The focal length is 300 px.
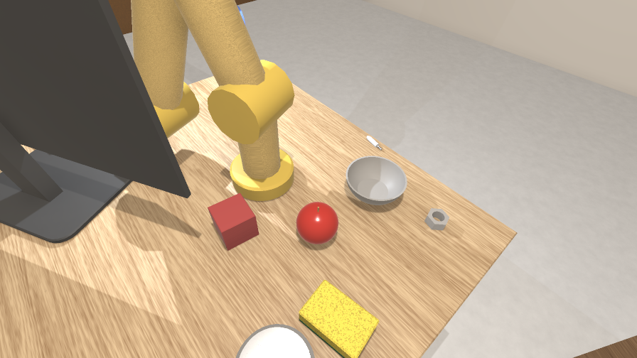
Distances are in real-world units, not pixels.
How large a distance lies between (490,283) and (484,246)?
116.8 centimetres

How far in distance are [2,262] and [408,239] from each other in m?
0.61

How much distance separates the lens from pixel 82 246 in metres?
0.46

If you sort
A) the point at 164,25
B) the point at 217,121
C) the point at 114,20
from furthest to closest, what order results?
the point at 217,121 > the point at 164,25 > the point at 114,20

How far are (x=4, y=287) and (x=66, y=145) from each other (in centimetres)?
21.7

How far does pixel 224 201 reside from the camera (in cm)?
45.9

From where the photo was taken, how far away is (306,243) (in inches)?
18.76

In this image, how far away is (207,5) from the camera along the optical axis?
1.112 ft

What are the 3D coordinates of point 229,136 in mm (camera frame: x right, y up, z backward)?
(-131, 62, -444)

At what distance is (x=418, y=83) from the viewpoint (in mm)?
2661

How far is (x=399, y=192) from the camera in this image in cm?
52.6

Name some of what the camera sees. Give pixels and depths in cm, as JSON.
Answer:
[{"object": "sponge", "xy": [338, 320], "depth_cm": 37.2}, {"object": "block", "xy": [234, 221], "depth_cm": 43.6}, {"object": "bowl", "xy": [375, 180], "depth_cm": 56.8}, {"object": "nut", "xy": [438, 215], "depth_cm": 51.4}]

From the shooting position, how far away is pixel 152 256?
17.74 inches

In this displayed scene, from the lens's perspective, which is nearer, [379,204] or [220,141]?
[379,204]

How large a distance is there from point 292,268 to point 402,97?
2.32 m

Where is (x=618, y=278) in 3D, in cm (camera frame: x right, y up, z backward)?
(147.5, -49.1, -147.8)

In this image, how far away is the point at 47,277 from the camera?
1.389 ft

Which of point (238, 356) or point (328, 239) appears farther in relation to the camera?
point (328, 239)
